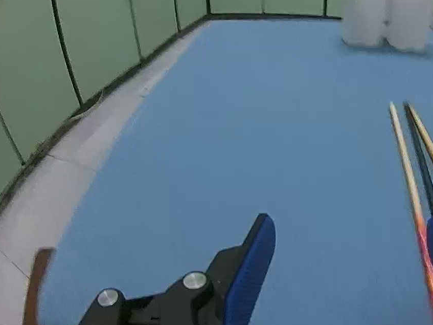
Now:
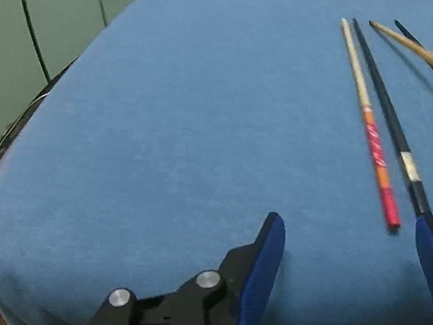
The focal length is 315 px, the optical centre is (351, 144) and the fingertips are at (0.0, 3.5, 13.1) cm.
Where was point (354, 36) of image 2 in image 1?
[403, 124]
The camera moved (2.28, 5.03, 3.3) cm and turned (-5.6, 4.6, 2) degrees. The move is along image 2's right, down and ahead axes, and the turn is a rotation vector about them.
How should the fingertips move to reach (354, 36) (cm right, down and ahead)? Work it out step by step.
In image 1: (403, 124)
Lens distortion: small
Corrected for the turn = (403, 124) rotated by (5.6, -4.6, -2) degrees = (376, 92)
Shift in y = 92 − 36 = 56 px
Pixels from centre = 92 − 144 = -52 px
Depth = (focal length × move down − pixels from centre × move ahead) ÷ shift = (315 × 5.03 − (-52) × 3.3) ÷ 56 = (1584.45 − (-171.6)) ÷ 56 = 1756.05 ÷ 56 = 31.4 cm
Right of the camera ≈ 0.3 cm
Down from the camera ≈ -11.2 cm
Offset = (right, down, depth) − fingertips = (0.3, -11.2, 31.4) − (0.0, 3.5, 13.1) = (0.3, -14.7, 18.3) cm
Would closing now pinch that exact spot? no
